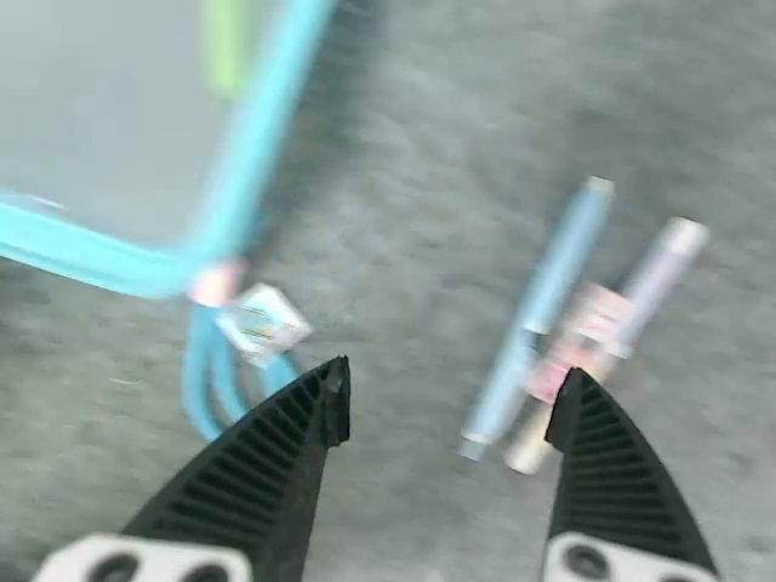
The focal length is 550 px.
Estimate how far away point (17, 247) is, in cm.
17.0
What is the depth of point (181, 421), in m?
0.260
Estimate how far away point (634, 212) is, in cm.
25.3
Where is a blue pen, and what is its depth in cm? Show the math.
Location: (497, 406)
Opposite edges: (472, 459), (601, 178)
Span in the image = sqrt((601 - 472)^2 + (459 - 178)^2) = 309 px
True span: about 15.0 cm
Distance from the camera = focal length * true span / span in the image = 550 * 15.0 / 309 = 26.7 cm
